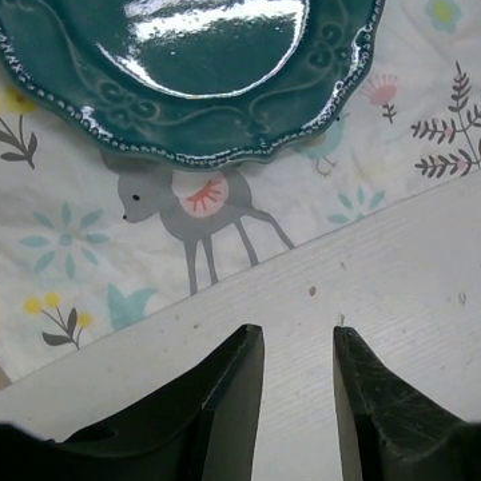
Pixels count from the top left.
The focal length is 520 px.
sideways move needed to align with the plate seen at <191, 44>?
A) right 56 mm
B) left 56 mm
-> B
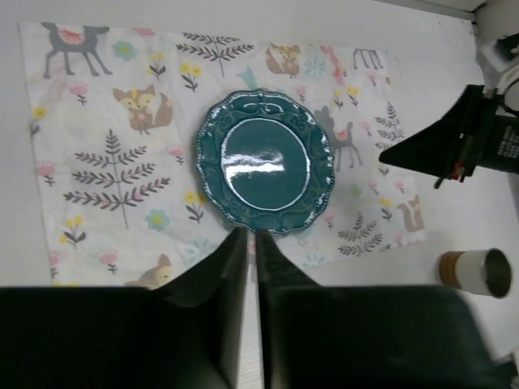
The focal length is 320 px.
sideways move needed to align with the plate seen at <265, 162>? (in mm)
-> Right 12 mm.
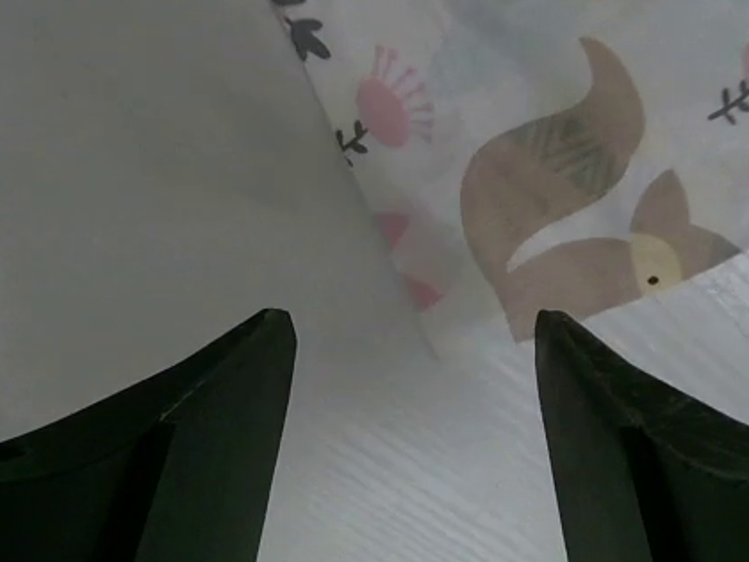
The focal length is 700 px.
sideways move needed to align with the placemat seen at <575, 131>?
A) right 40 mm
B) left 40 mm
-> A
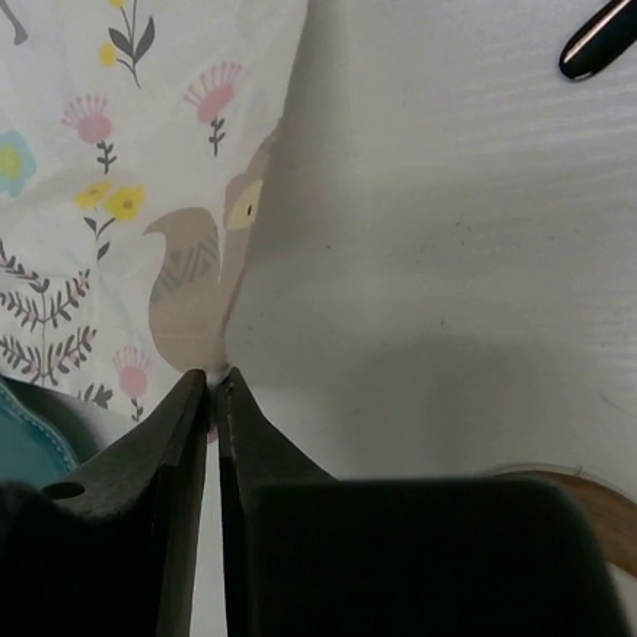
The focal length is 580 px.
sideways move needed to align with the dark utensil seen at <631, 12>?
A) right 97 mm
B) left 97 mm
-> A
